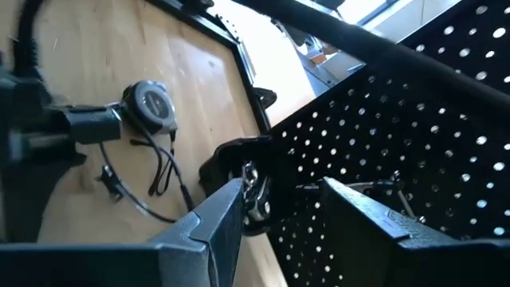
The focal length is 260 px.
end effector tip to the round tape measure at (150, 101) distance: 243 millimeters
